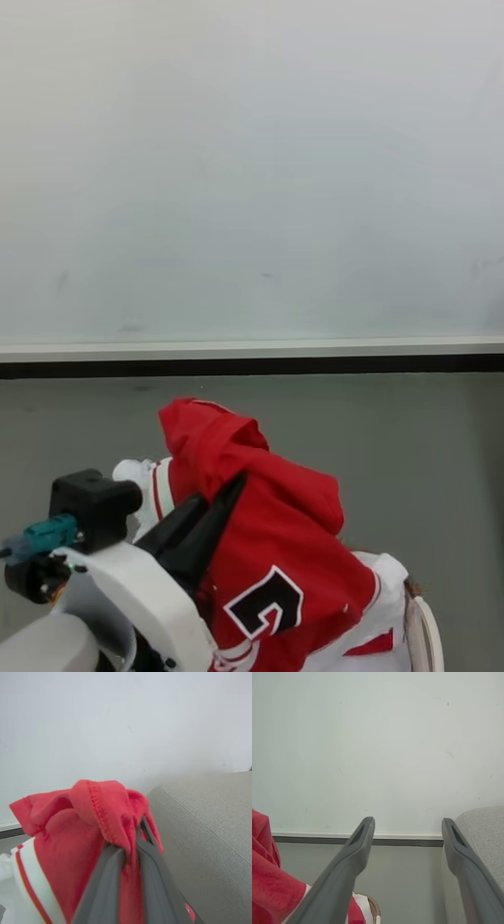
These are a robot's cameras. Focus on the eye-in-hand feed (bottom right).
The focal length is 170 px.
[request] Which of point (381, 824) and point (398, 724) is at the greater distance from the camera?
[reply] Point (381, 824)
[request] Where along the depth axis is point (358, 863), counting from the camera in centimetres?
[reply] 8.5 cm
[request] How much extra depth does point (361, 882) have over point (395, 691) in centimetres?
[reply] 9.8 cm
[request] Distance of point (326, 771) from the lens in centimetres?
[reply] 74.7 cm
